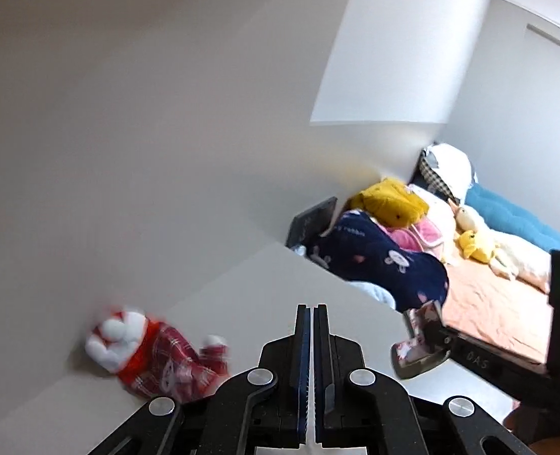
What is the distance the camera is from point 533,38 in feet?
5.342

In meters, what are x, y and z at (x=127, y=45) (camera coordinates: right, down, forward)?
(-0.113, -0.132, 0.178)

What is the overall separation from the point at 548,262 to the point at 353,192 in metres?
1.303

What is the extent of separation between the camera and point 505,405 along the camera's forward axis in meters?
0.322

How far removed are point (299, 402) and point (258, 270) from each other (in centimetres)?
42.6

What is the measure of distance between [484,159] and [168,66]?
2.847 metres

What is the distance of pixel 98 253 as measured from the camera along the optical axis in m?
0.251

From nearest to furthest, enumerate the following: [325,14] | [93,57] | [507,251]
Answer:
[93,57], [325,14], [507,251]

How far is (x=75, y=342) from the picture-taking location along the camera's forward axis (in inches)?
10.21

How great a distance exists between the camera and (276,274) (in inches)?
19.55

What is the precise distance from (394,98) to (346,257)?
456mm

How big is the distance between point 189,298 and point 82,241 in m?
0.206

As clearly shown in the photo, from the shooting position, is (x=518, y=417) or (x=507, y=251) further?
(x=507, y=251)

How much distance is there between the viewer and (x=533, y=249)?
1.267 meters

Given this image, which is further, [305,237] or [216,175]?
[305,237]

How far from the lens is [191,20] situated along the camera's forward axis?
0.680 ft

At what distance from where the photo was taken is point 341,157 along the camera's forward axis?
0.633m

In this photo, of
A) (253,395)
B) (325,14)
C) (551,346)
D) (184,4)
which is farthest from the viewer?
(325,14)

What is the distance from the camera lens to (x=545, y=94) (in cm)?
177.3

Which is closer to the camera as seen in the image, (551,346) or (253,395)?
(253,395)

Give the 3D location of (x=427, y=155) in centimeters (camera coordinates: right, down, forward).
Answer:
(83.5, -42.8, 161.5)

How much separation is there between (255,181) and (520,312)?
127.7 cm

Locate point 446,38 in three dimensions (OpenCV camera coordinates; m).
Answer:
(0.641, -0.784, 0.949)
